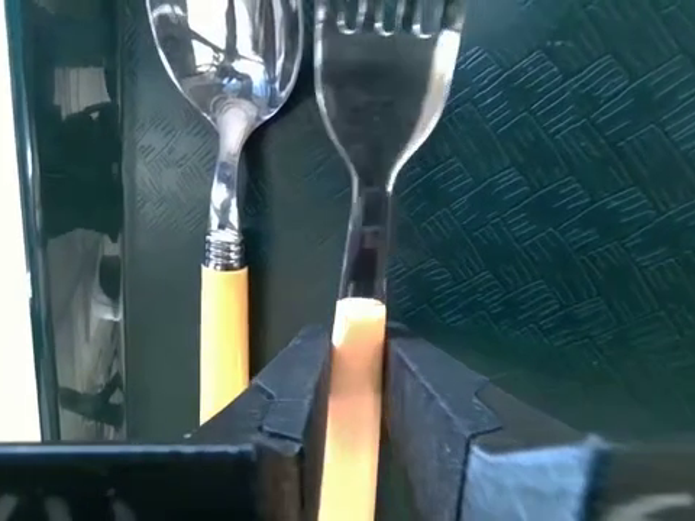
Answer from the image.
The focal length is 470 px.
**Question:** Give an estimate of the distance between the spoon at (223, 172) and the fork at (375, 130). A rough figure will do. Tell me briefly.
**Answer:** The 3D distance between the spoon at (223, 172) and the fork at (375, 130) comes to 5 cm.

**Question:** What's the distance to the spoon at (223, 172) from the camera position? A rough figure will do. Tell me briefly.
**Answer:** Relative to the camera, the spoon at (223, 172) sits at a depth of 12 cm.

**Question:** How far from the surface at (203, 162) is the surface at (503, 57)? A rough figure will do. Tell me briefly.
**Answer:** Straight-line distance, the surface at (503, 57) to the surface at (203, 162): 8 cm.

